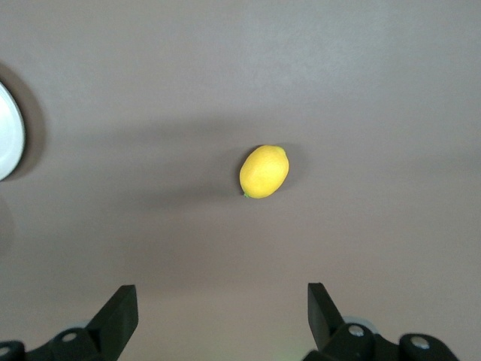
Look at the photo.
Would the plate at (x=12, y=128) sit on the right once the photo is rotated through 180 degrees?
yes
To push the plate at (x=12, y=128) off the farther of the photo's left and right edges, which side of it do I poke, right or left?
left
